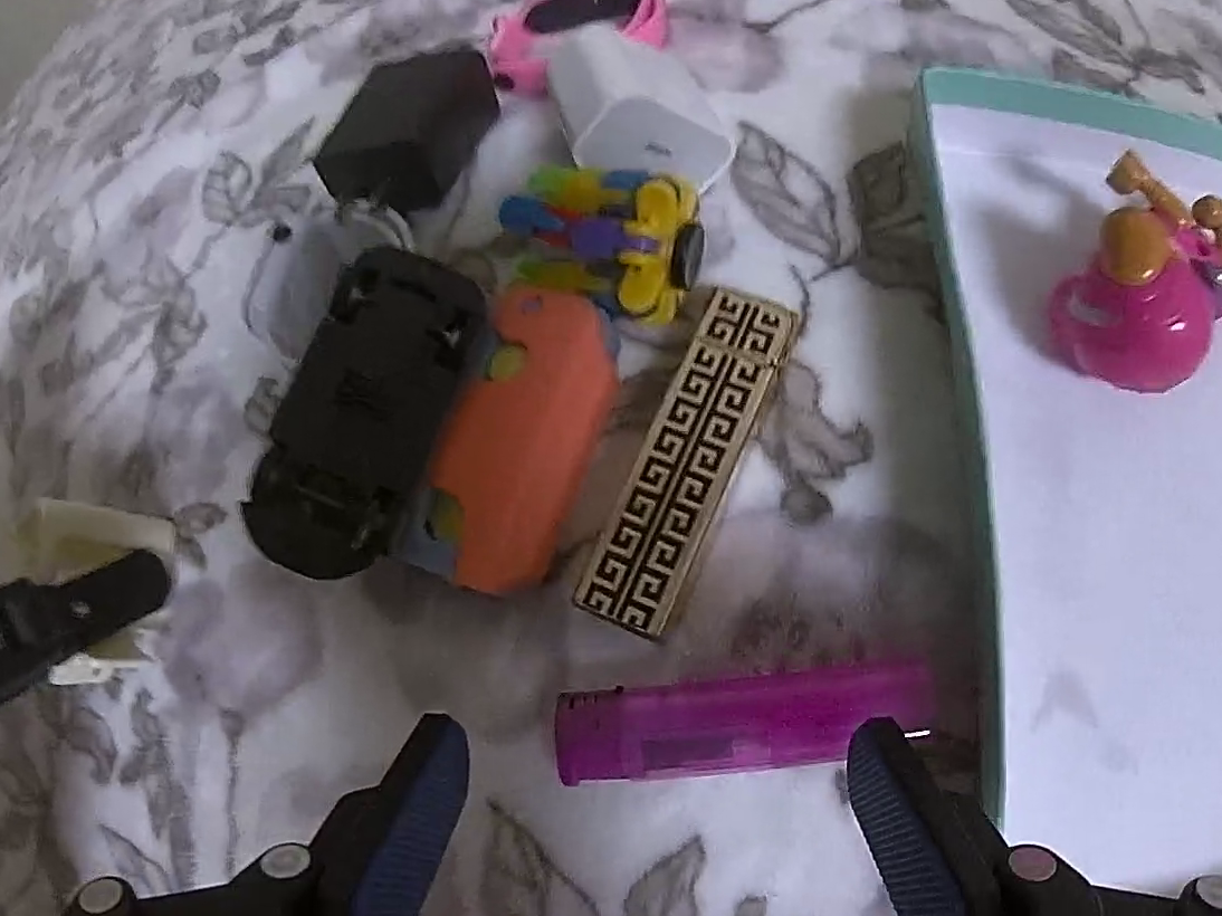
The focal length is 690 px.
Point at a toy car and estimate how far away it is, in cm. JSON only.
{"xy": [366, 416], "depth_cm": 13.4}
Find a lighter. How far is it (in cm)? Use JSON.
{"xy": [741, 723], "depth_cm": 13.2}
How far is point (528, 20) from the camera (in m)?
0.189
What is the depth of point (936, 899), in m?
0.071
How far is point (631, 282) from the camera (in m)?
0.146
